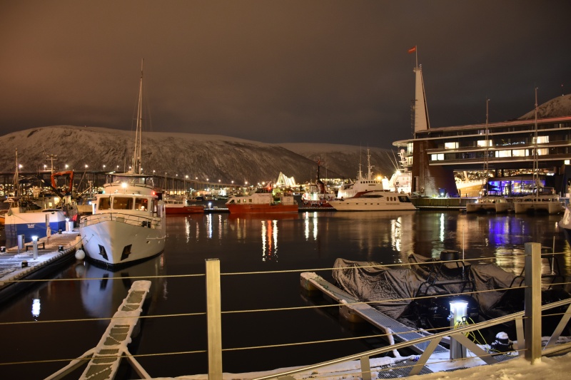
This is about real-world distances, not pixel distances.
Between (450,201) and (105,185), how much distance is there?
60193mm

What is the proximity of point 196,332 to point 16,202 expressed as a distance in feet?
138

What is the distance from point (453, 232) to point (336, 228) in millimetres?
10499

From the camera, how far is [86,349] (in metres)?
9.05

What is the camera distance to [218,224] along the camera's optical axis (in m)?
45.2

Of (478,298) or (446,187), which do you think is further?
(446,187)

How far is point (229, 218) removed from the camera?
55.4 m

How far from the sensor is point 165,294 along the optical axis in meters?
13.9

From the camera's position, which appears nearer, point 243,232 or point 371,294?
point 371,294

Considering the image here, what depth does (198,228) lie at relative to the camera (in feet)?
135

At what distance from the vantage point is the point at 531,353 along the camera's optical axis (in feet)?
13.7

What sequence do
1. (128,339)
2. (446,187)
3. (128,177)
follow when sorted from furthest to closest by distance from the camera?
(446,187)
(128,177)
(128,339)

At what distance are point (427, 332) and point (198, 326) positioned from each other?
5.84 meters

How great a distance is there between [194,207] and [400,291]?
60.5 metres

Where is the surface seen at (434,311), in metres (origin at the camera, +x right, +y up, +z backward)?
(3.48, -2.86, -9.34)

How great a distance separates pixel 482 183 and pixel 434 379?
81.0 meters

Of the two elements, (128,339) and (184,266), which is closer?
(128,339)

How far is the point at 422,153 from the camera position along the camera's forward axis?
254 ft

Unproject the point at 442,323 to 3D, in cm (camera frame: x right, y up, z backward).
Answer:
(359, -304, -909)

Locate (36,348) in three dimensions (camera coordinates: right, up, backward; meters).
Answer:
(-5.66, -3.61, -9.05)

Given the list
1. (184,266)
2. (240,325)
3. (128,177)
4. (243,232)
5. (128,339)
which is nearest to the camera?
(128,339)

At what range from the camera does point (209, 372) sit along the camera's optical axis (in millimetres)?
3404

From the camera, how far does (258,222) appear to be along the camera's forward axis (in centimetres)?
4772
